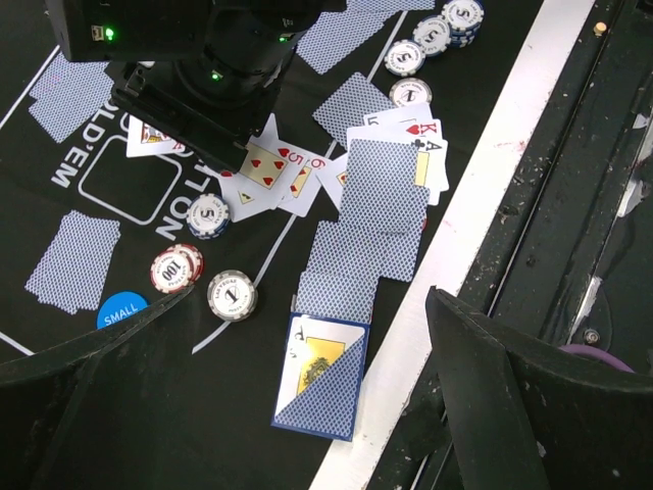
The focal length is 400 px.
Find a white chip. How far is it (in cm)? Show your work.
Location: (404, 58)
Endpoints: (388, 50), (420, 66)
Size in pixels = √((420 - 388)² + (66 - 50)²) = 36 px
Actual size ≈ 3.7 cm
Distance from the camera = focal length · actual size / size in pixels = 400 · 3.7 / 36 = 41.1 cm
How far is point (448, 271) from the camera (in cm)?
34.6
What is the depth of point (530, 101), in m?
0.378
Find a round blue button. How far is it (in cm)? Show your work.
Location: (123, 303)
Endpoints: (97, 318), (140, 296)
Size in pixels = √((140 - 97)² + (318 - 296)²) = 48 px
Actual size ≈ 4.5 cm
Distance from the camera = focal length · actual size / size in pixels = 400 · 4.5 / 48 = 37.5 cm
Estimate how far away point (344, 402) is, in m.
0.308
